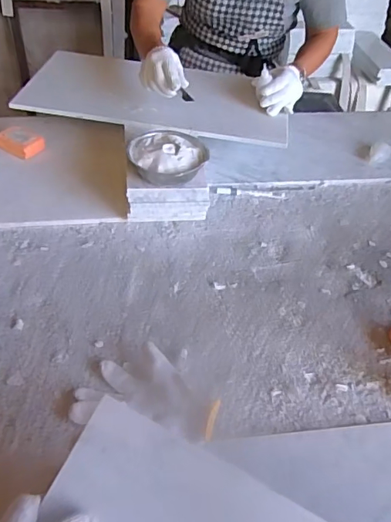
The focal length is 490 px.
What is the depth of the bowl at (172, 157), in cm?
93.6
